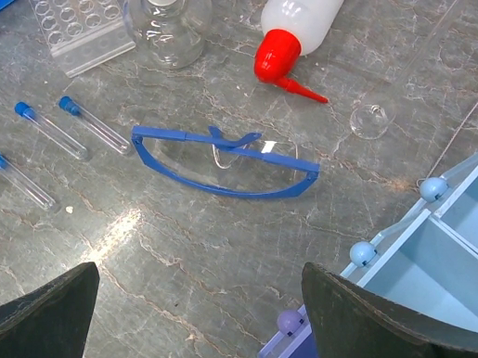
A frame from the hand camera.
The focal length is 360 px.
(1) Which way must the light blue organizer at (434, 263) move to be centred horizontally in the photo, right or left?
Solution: left
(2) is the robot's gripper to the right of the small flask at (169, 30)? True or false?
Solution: true
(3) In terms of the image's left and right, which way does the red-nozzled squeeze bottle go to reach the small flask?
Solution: left
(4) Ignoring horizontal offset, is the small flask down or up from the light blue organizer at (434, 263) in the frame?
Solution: up
